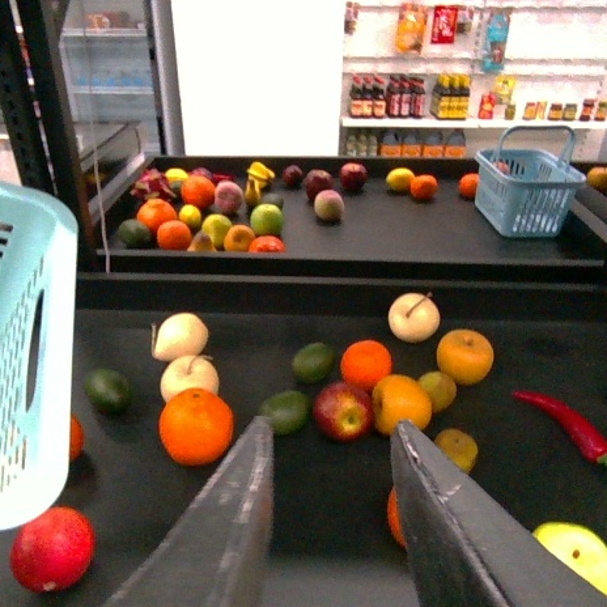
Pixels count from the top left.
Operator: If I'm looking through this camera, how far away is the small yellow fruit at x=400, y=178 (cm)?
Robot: 159 centimeters.
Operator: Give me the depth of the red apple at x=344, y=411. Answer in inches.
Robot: Its depth is about 27 inches.
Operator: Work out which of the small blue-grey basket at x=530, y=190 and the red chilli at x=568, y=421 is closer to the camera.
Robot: The red chilli, I think.
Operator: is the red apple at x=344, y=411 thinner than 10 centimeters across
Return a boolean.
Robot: True
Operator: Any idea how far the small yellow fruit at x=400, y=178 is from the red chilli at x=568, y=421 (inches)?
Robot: Best guess: 41 inches.
